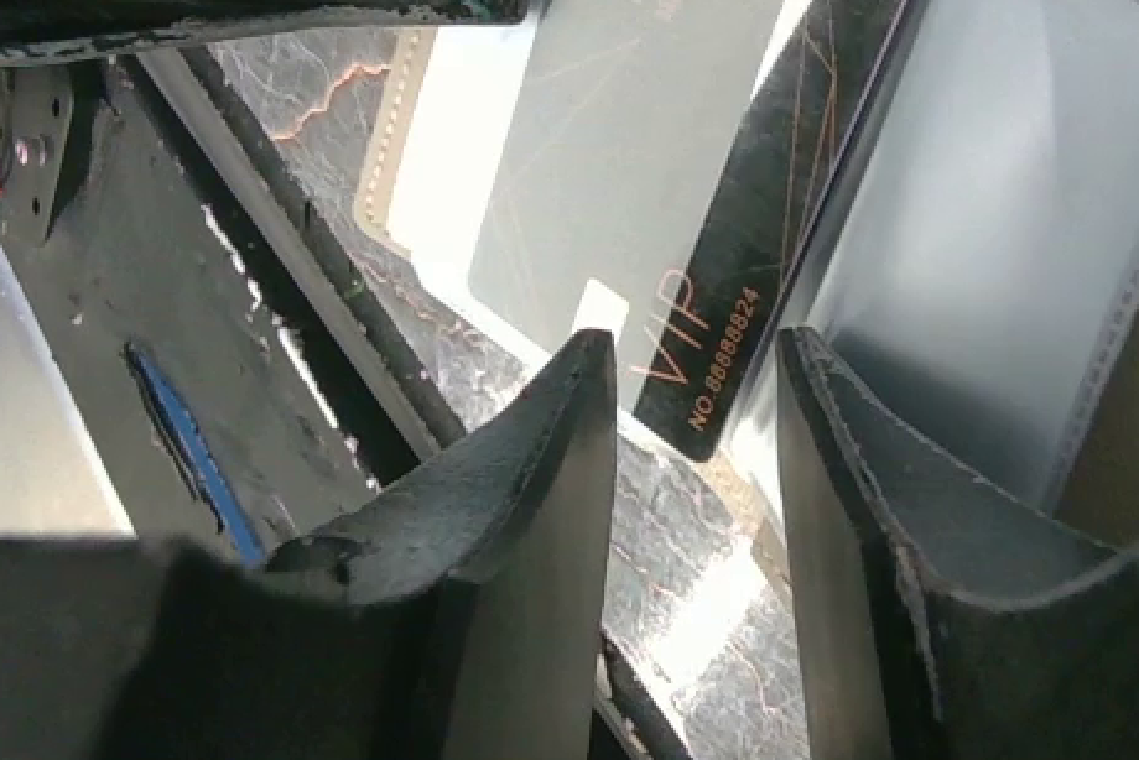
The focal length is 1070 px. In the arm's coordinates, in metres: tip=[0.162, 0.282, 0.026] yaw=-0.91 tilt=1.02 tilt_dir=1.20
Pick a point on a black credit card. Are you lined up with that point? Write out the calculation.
Black credit card: pixel (776, 251)
Where the gripper would land if it went straight down: (704, 348)
Offset right in the picture ≈ 0.012 m
Offset up in the picture ≈ 0.014 m
Picture right, in the arm's axes = (cos(yaw), sin(yaw)) = (cos(-0.91), sin(-0.91)) = (0.614, -0.790)
Picture up, in the arm's axes = (-sin(yaw), cos(yaw)) = (0.790, 0.614)
Move = offset right · picture right + offset up · picture up = 0.012 · (0.614, -0.790) + 0.014 · (0.790, 0.614) = (0.018, -0.001) m
Target = tip + move = (0.162, 0.282) + (0.018, -0.001) = (0.180, 0.281) m
Length of the move = √(0.018² + (-0.001)²) = 0.018 m
Lined up (within 0.02 m)? 0.018 < 0.02, so yes
